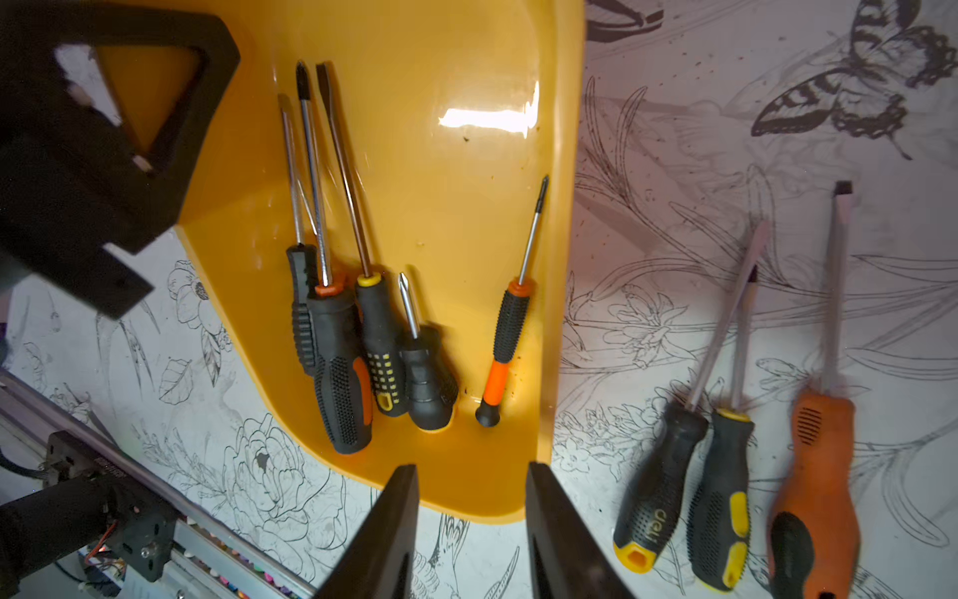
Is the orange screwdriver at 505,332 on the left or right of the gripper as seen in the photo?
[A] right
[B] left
[A] right
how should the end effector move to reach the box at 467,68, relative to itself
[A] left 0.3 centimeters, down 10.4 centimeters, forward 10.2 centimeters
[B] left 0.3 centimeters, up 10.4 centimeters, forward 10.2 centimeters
[B] left 0.3 centimeters, up 10.4 centimeters, forward 10.2 centimeters
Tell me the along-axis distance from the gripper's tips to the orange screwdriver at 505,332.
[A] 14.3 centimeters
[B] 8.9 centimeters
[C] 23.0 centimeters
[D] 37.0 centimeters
[B] 8.9 centimeters
